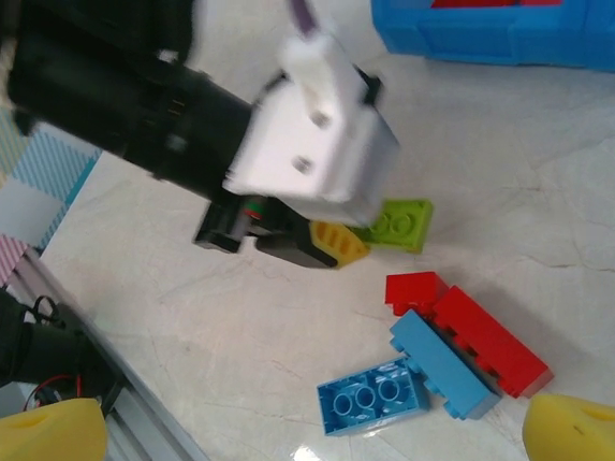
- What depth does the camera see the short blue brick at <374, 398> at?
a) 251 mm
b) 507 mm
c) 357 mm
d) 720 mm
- a
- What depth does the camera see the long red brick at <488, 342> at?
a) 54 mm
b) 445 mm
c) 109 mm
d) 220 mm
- d
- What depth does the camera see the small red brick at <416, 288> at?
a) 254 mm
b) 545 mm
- a
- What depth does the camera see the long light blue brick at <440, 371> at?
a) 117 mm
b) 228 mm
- b
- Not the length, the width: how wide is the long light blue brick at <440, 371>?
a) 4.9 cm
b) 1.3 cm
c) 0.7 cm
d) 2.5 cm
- d
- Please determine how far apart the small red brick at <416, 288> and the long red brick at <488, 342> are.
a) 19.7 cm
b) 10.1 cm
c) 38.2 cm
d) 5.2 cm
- d
